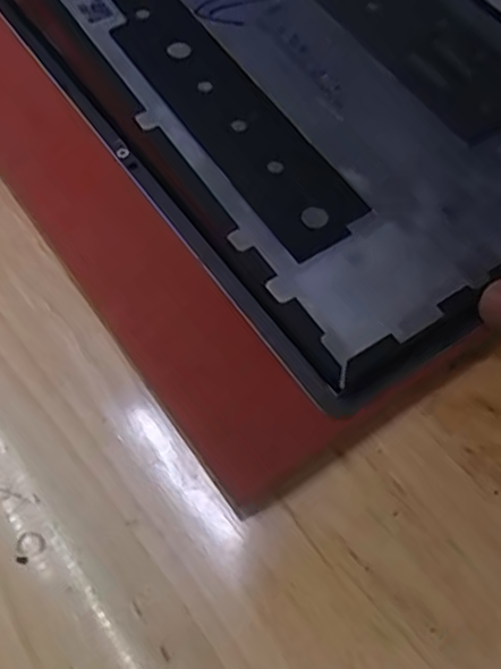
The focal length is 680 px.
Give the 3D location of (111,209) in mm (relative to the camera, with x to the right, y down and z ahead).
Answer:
(-46, -42, 226)

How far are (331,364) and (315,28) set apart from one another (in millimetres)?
130

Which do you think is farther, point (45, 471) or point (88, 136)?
point (88, 136)

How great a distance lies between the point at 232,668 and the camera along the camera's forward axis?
0.16 meters

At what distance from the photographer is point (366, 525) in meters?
0.17

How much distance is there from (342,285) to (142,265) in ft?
0.21

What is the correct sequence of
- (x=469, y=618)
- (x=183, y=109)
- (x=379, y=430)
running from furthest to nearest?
(x=183, y=109)
(x=379, y=430)
(x=469, y=618)

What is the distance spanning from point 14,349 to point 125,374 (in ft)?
0.12

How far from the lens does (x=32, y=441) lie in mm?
189

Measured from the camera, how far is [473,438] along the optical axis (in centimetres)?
18.2

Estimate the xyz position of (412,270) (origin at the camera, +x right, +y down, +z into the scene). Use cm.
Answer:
(4.6, -1.8, 19.5)

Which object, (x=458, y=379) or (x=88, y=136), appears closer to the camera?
(x=458, y=379)

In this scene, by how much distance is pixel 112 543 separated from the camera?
0.569 feet

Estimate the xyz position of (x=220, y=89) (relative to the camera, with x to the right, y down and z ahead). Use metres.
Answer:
(-0.010, -0.081, 0.224)

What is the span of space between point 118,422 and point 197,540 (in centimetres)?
4.1

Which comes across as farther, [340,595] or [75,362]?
[75,362]

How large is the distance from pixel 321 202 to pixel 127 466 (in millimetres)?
95

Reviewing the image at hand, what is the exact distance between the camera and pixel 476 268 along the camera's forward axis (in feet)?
0.64

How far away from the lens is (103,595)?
6.55 inches

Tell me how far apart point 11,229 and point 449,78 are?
6.21 inches

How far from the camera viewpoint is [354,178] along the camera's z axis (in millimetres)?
210

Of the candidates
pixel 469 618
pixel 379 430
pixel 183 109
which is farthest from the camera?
pixel 183 109

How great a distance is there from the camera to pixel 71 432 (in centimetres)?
19.1
